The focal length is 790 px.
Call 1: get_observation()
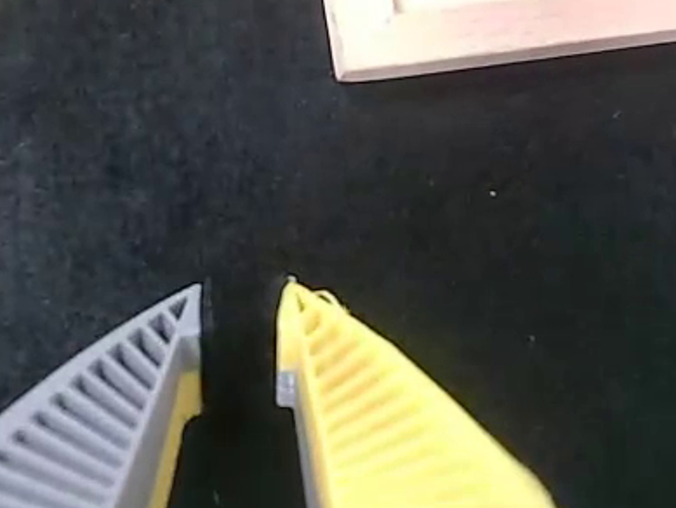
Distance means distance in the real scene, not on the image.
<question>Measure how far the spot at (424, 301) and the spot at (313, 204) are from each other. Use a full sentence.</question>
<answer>distance from the spot at (424, 301) to the spot at (313, 204) is roughly 1 inch</answer>
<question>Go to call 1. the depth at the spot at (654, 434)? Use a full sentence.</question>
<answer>The range from the camera to the spot at (654, 434) is 6 inches.</answer>
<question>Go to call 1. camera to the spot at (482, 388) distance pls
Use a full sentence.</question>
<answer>Measured from the camera, the spot at (482, 388) is 6 inches away.</answer>
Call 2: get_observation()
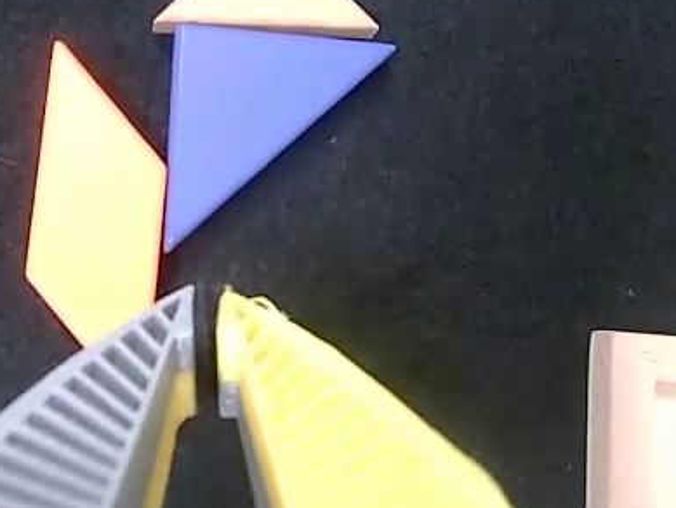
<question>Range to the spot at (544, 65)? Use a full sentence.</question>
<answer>The spot at (544, 65) has a depth from the camera of 7 inches.</answer>
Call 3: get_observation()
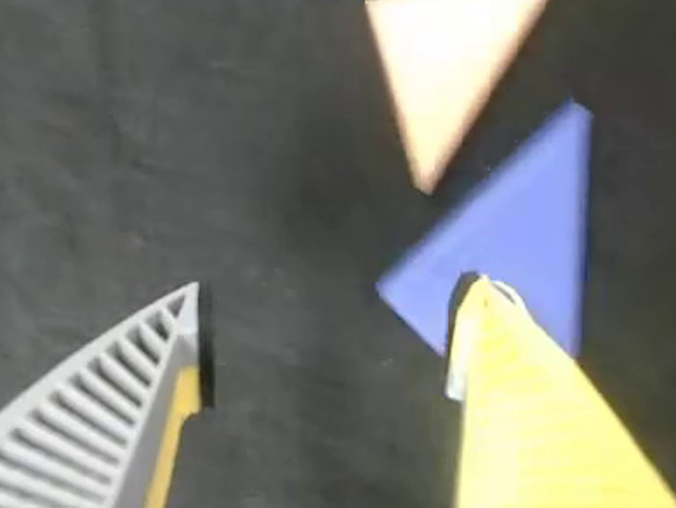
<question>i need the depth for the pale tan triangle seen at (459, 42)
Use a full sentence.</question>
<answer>Relative to the camera, the pale tan triangle seen at (459, 42) sits at a depth of 5 inches.</answer>
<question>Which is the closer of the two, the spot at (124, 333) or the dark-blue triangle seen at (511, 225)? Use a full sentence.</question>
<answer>Of the two, the spot at (124, 333) and the dark-blue triangle seen at (511, 225), the one nearest the camera is the spot at (124, 333).</answer>
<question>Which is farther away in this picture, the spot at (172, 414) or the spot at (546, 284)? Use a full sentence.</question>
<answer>Of the spot at (172, 414) and the spot at (546, 284), the more distant from the viewpoint is the spot at (546, 284).</answer>
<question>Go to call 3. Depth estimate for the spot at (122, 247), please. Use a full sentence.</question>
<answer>The distance from the camera to the spot at (122, 247) is 6 inches.</answer>
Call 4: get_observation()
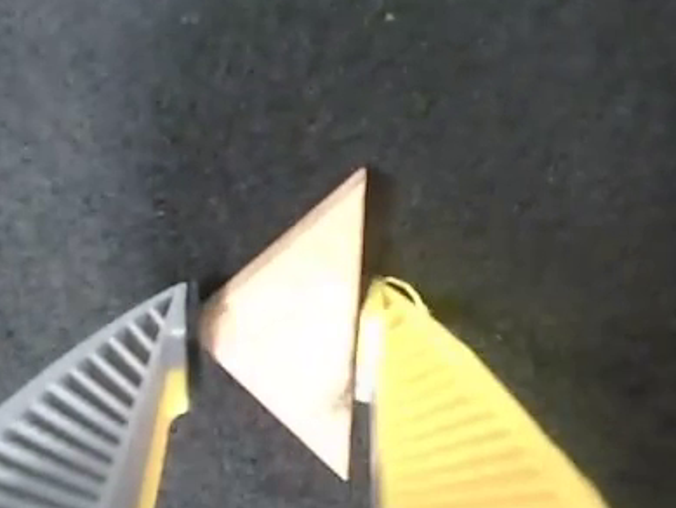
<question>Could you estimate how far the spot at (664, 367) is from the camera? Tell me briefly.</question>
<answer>The depth of the spot at (664, 367) is 5 inches.</answer>
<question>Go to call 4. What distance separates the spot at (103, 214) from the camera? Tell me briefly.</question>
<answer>The depth of the spot at (103, 214) is 5 inches.</answer>
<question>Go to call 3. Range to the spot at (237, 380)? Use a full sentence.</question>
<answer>The photo places the spot at (237, 380) at a depth of 6 inches.</answer>
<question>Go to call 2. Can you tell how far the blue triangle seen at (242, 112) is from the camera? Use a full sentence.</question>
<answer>The blue triangle seen at (242, 112) sits 6 inches from the camera.</answer>
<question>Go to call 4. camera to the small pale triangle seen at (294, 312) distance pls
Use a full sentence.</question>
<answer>Along the camera's viewing axis, the small pale triangle seen at (294, 312) is 5 inches out.</answer>
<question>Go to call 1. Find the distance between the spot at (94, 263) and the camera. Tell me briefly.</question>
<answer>The spot at (94, 263) is at a depth of 5 inches.</answer>
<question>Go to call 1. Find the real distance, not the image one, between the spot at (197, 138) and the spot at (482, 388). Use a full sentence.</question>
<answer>Measured in 3D, the distance from the spot at (197, 138) to the spot at (482, 388) is 3 inches.</answer>
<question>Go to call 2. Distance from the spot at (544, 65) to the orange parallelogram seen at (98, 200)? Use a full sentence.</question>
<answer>The orange parallelogram seen at (98, 200) and the spot at (544, 65) sit about 4 inches from each other.</answer>
